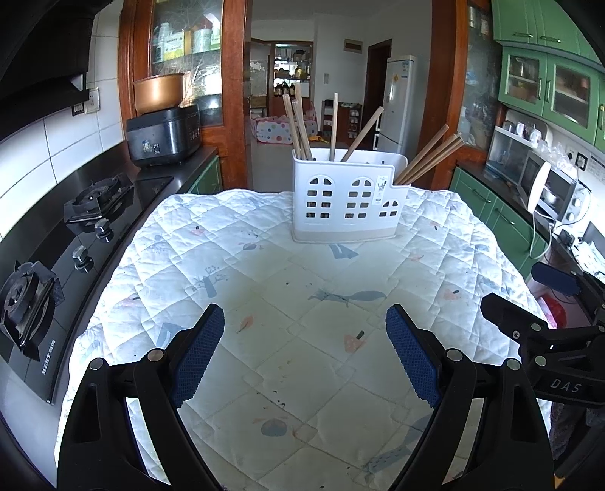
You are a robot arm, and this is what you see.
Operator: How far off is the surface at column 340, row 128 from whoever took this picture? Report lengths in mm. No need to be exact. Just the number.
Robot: 3970
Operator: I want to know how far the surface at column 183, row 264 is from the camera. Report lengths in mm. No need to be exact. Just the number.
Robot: 334
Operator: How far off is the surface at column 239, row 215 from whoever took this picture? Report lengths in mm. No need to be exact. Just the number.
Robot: 449
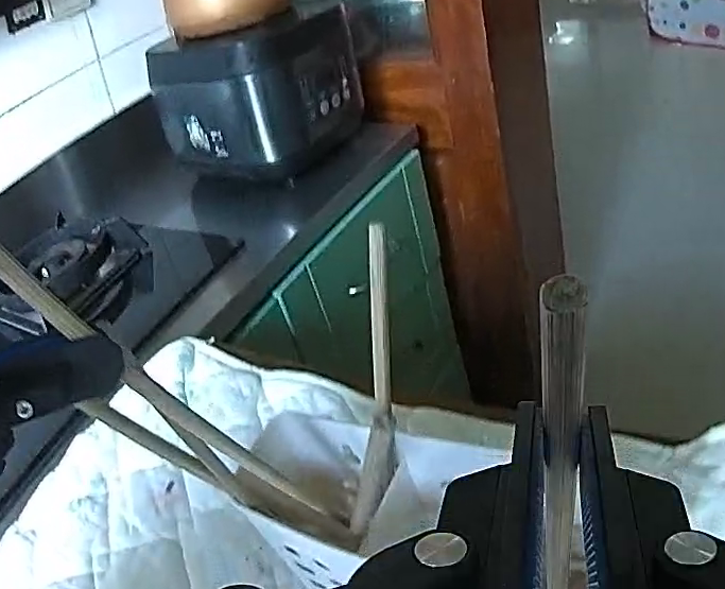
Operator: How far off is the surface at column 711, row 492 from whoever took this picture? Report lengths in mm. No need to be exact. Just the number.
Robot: 349
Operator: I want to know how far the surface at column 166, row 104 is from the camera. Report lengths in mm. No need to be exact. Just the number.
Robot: 951
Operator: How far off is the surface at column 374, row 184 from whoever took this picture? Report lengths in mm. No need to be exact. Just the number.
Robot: 960
